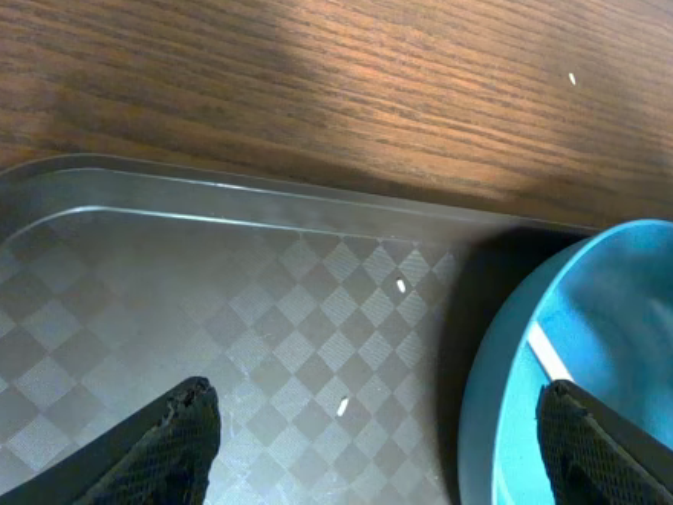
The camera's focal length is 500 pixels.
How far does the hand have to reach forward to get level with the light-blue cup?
15.9 cm
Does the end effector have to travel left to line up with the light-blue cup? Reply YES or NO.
NO
